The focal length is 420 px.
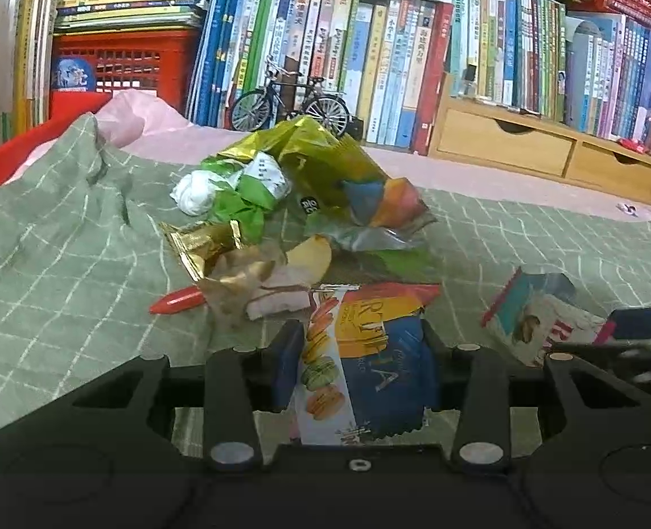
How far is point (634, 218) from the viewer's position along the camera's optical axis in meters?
0.520

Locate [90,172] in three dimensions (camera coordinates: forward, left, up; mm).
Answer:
(347, 221, 80)

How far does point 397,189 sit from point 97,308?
0.201 metres

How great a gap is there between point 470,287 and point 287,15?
0.452 meters

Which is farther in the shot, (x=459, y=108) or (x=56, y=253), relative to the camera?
(x=459, y=108)

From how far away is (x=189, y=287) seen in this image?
23.5 centimetres

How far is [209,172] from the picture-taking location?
1.066 feet

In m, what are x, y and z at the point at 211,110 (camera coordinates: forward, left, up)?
(0.558, 0.164, 0.214)

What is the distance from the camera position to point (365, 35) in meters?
0.552

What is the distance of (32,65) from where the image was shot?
0.415 m

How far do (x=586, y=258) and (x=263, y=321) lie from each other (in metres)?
0.319

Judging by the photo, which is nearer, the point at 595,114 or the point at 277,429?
the point at 277,429

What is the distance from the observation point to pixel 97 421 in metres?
0.064

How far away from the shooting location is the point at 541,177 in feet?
2.020

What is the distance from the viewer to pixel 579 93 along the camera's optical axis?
572mm

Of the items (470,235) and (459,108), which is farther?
(459,108)

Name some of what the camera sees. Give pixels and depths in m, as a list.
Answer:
- blue-and-orange macaron snack wrapper (362,370): 0.116 m
- model bicycle (291,104): 0.577 m

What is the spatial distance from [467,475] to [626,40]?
0.783 meters
